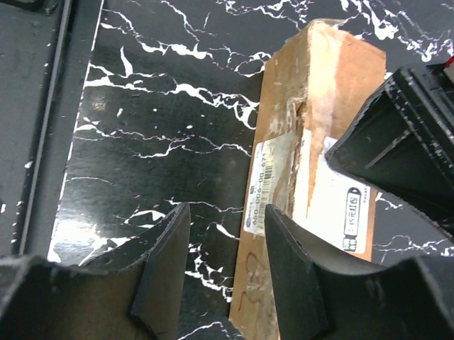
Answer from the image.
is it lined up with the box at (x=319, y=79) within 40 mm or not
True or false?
false
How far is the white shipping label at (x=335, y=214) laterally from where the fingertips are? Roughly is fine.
Compared with the fingertips, the white shipping label at (x=335, y=214) sits off to the side by 73 mm to the right.
